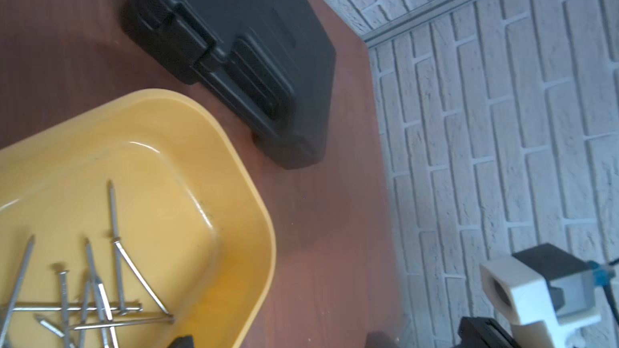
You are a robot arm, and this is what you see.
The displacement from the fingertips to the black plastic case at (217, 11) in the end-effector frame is 0.05 m left, 0.11 m up and 0.18 m forward.
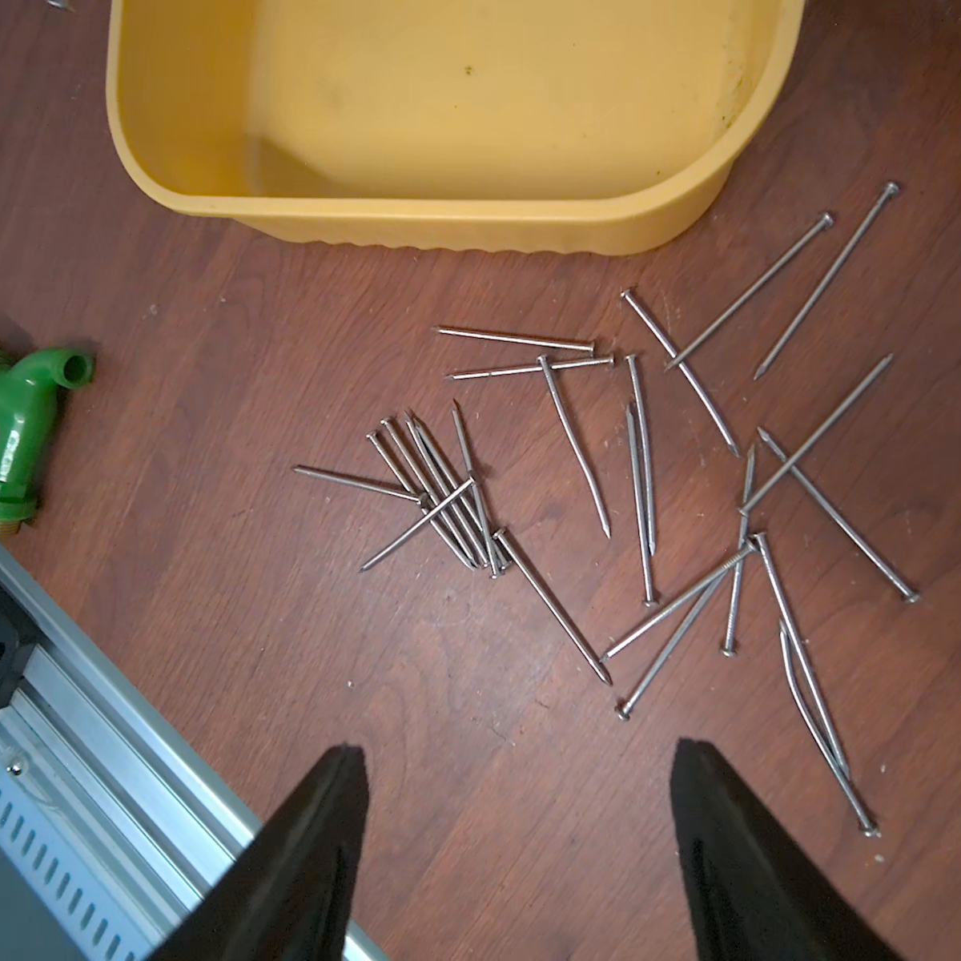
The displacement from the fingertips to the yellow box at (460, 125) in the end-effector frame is 0.03 m left, 0.11 m up and 0.20 m forward.
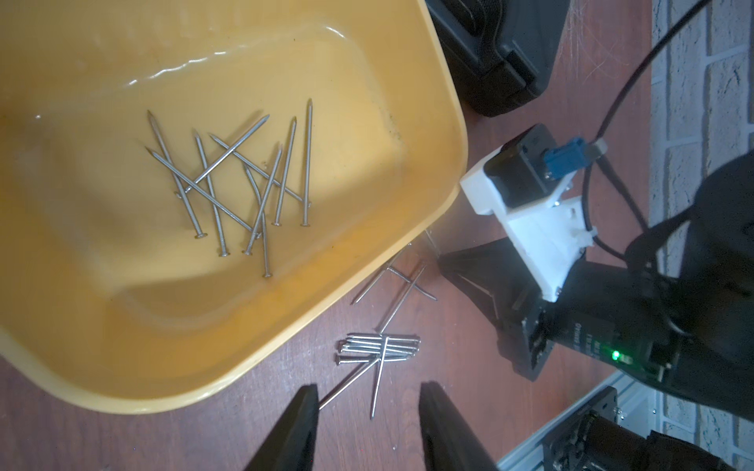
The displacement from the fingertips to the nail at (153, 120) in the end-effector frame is 0.13 m left, 0.08 m up and 0.11 m forward.
